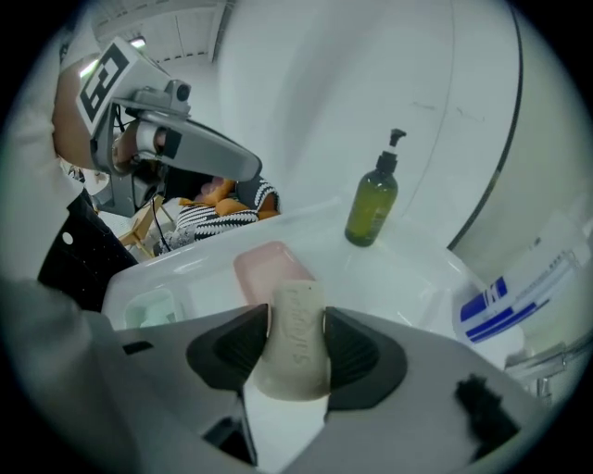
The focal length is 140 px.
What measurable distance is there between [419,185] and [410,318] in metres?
0.201

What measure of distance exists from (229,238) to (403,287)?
27.9 centimetres

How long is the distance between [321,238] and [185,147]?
0.733 ft

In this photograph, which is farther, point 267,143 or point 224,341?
point 267,143

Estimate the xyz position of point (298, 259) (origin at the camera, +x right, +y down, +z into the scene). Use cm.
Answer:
(0.0, 3.2, 20.9)

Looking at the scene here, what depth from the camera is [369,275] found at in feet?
0.642

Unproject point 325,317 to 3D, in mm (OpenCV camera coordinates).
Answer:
(19, 57, 92)

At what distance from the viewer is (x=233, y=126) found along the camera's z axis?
3.567 ft

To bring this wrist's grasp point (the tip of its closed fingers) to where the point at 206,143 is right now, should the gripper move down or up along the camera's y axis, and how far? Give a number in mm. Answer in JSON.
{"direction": "up", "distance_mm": 118}

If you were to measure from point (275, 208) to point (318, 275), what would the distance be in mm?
620

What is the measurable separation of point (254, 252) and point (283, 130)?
51.6 centimetres

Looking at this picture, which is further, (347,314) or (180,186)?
(180,186)

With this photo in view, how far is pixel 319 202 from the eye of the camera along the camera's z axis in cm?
42.6

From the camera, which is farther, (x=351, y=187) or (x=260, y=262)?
(x=351, y=187)

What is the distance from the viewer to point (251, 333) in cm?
7.3

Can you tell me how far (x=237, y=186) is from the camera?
1055mm

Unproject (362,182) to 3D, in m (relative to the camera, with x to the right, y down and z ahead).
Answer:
(0.094, -0.082, 0.185)

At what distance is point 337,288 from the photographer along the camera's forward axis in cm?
18.1

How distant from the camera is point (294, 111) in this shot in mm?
365

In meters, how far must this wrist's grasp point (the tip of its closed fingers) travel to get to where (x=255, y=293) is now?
0.068

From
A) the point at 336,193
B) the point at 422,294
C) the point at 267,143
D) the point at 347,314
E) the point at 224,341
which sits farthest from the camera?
the point at 267,143

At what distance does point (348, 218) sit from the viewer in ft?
0.768

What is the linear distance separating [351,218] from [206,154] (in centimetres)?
21.4

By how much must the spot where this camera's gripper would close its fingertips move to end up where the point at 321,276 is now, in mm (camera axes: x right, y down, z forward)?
(39, 1, 86)

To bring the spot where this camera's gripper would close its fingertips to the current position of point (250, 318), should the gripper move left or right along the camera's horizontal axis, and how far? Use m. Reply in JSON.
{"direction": "left", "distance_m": 0.022}

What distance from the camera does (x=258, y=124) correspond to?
24.90 inches

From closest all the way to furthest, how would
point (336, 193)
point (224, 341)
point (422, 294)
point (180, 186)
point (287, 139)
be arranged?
point (224, 341) < point (180, 186) < point (422, 294) < point (336, 193) < point (287, 139)
